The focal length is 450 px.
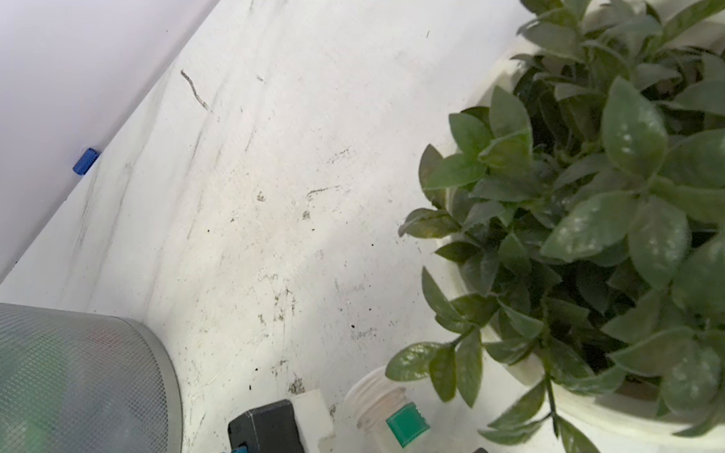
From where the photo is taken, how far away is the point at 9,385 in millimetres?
296

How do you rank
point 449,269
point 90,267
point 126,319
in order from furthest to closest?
point 90,267, point 126,319, point 449,269

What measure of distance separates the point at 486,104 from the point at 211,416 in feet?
1.150

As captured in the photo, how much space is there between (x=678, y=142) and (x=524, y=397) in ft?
0.292

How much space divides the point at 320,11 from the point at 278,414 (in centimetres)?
36.1

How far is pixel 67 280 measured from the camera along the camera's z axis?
1.751 feet

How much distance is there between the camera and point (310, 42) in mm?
445

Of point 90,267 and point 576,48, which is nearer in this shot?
point 576,48

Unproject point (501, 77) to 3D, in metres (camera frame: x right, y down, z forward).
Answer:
(0.062, -0.063, 0.205)

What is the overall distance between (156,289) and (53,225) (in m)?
0.211

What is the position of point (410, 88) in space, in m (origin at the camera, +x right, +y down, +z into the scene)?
(0.041, -0.110, 0.388)

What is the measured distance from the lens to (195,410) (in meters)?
0.418

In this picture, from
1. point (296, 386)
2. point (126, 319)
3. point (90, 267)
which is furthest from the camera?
point (90, 267)

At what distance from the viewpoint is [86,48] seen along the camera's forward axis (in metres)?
0.498

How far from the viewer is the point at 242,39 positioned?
48.6cm

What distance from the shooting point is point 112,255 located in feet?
1.664

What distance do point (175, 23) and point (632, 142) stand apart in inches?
21.80

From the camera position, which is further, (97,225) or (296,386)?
(97,225)

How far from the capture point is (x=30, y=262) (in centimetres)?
57.3

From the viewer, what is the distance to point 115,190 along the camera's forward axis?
0.528m

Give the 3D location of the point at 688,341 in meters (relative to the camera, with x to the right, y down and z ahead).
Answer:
(0.083, 0.027, 0.118)

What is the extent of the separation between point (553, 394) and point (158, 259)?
16.47 inches
